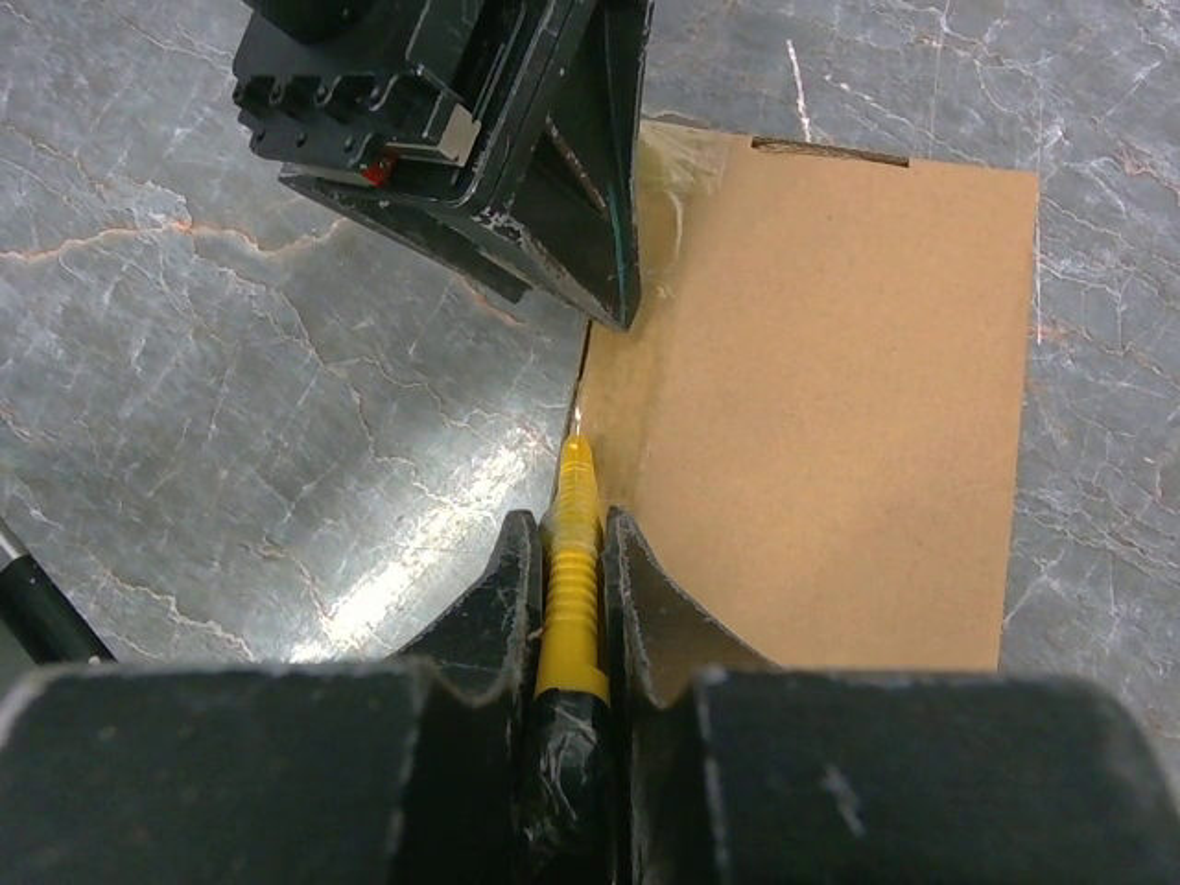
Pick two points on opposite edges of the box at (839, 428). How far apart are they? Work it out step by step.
True size ≈ 13.3 cm
Edge pixels: (573, 402), (1019, 447)
Size in the image = √((1019 − 573)² + (447 − 402)²) = 448 px
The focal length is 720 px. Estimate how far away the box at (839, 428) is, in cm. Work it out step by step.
Distance = focal length × true size / size in the image = 720 × 13.3 / 448 = 21.4 cm
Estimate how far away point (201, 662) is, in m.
0.247
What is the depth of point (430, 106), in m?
0.128
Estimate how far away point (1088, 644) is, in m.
0.231
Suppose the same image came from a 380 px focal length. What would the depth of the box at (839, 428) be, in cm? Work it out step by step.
Distance = focal length × true size / size in the image = 380 × 13.3 / 448 = 11.3 cm
